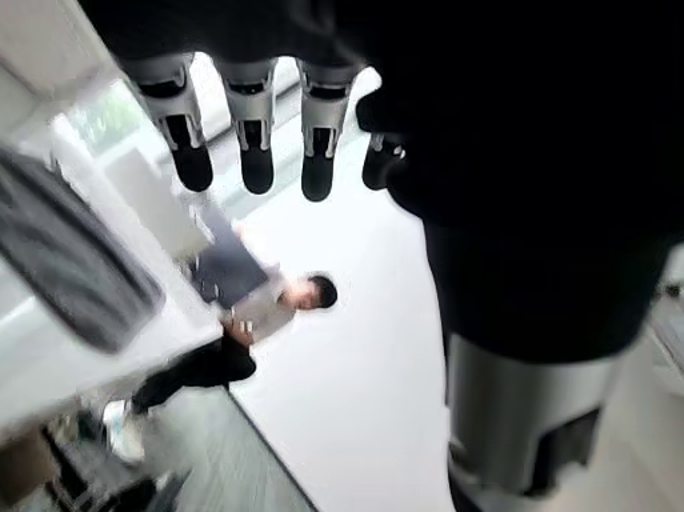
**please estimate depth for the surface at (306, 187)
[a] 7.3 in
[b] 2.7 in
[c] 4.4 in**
a

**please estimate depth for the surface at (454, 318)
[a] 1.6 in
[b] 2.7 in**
b

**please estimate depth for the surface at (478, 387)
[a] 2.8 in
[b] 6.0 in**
a

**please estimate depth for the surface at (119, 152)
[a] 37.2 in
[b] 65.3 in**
a

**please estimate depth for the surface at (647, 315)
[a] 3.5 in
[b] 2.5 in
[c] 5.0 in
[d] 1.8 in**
b

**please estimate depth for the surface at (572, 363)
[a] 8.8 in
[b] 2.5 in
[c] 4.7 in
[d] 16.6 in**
b

